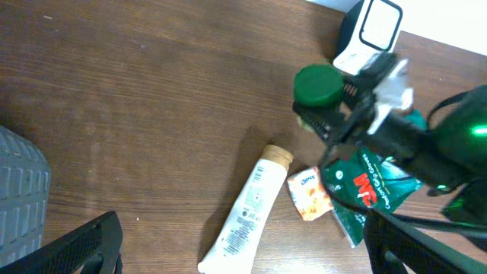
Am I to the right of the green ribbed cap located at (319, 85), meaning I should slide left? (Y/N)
N
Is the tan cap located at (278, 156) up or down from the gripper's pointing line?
down
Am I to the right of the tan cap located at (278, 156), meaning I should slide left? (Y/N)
N
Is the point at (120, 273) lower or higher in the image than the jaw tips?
lower
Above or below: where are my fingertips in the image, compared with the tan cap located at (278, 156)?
below
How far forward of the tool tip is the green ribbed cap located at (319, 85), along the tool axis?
~26.0 cm
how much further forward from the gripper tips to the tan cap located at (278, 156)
~25.0 cm
